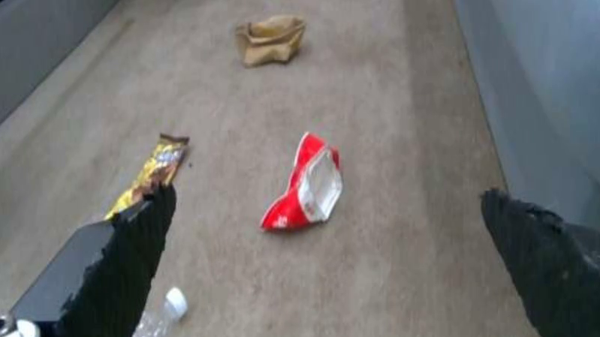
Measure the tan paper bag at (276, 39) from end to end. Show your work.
True span: about 17.3 cm
Edges: (237, 45), (303, 35)
Span in pixels = sqrt((303 - 237)^2 + (45 - 35)^2) = 67 px
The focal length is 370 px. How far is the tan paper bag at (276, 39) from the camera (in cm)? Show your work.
Depth = focal length * true span / span in pixels = 370 * 17.3 / 67 = 95.5 cm
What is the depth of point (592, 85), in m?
0.277
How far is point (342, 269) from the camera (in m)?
0.536
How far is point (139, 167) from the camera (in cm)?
78.0
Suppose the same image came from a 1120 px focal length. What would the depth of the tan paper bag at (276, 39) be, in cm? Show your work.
Depth = focal length * true span / span in pixels = 1120 * 17.3 / 67 = 289.2 cm
